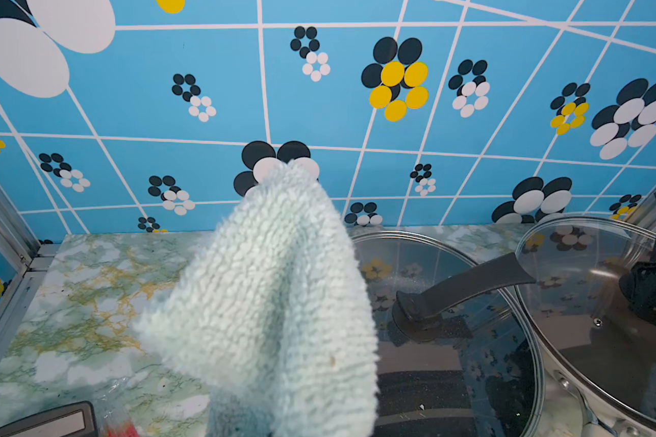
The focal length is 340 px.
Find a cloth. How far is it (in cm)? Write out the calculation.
Pixel: (262, 322)
Opposite edges: (184, 374), (375, 330)
Span in pixels = √((375 − 184)² + (374 − 330)²) = 196 px
Actual span ≈ 4.7 cm
Depth = focal length × actual span / span in pixels = 340 × 4.7 / 196 = 8.2 cm
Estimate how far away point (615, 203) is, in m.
0.70
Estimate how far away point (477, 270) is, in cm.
41.2
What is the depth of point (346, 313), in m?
0.08
